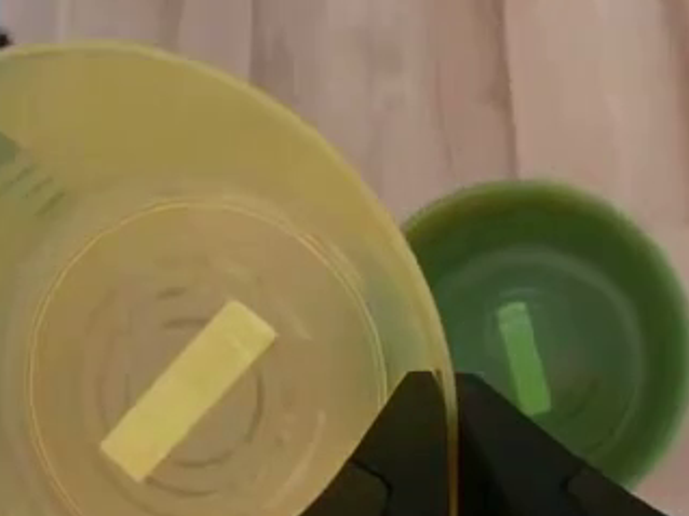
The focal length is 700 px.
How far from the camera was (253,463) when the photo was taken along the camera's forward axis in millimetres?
150

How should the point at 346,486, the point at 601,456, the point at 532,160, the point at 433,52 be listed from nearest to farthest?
1. the point at 346,486
2. the point at 601,456
3. the point at 532,160
4. the point at 433,52

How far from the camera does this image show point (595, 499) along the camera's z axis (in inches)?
2.55

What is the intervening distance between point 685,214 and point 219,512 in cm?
22.4

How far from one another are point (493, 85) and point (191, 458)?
23.8 cm

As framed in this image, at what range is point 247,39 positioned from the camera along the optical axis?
39.6cm

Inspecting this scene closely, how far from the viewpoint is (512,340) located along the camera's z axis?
11.00 inches

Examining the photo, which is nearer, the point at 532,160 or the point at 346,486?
the point at 346,486

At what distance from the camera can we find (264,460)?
0.15 m

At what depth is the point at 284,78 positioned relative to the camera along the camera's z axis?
0.38 m

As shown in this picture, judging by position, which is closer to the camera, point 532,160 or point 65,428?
point 65,428

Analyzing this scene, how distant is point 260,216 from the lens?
14.7 cm

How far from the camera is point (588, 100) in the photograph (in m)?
0.31

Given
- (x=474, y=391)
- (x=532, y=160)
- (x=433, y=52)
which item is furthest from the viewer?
(x=433, y=52)

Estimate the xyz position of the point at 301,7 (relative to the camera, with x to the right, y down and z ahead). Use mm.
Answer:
(-23, -137, 388)

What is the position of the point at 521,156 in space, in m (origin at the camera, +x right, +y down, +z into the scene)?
(0.080, -0.046, 0.312)

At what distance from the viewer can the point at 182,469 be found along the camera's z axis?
0.15 metres

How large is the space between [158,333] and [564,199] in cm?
16.5

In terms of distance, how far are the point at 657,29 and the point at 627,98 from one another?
3.5 centimetres

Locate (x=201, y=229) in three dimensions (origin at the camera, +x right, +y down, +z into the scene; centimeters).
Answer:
(-2.9, -0.6, 14.9)

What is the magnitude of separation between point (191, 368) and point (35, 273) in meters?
0.04

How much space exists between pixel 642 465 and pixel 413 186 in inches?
6.21
